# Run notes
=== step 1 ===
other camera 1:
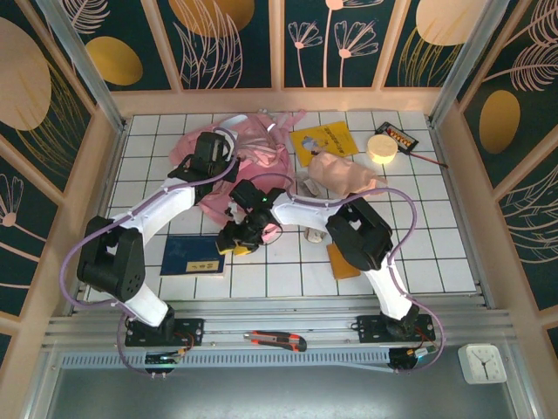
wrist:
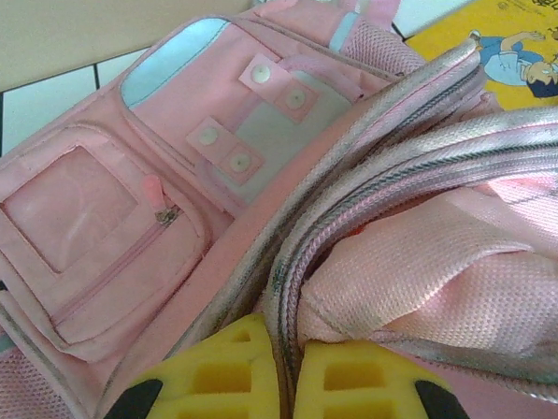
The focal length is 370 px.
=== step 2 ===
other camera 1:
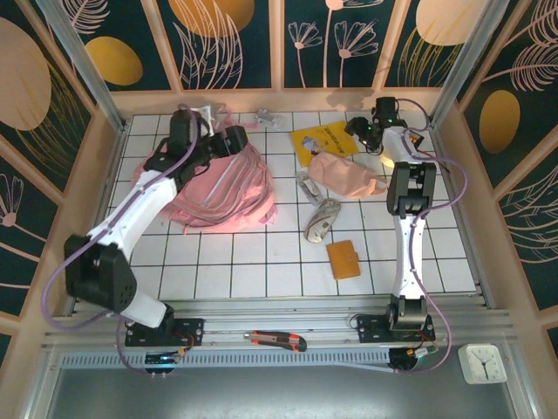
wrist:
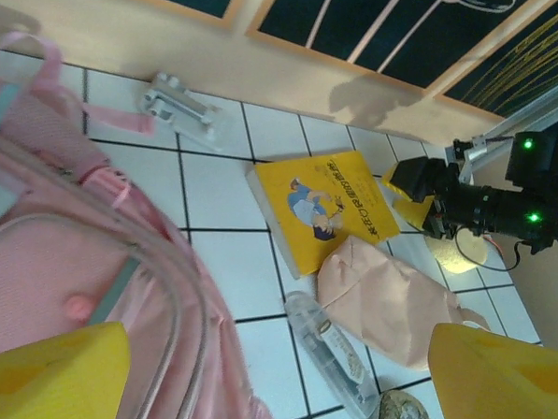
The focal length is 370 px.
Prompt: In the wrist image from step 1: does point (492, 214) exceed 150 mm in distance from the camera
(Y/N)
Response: N

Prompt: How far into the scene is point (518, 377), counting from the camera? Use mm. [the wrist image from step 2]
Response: 68 mm

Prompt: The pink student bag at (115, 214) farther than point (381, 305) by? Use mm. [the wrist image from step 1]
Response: 169 mm

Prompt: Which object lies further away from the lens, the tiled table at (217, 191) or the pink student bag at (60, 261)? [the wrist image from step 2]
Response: The tiled table

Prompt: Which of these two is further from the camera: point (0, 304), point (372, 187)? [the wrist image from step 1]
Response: Point (0, 304)

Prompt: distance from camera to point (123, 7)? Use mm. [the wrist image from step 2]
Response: 363 mm

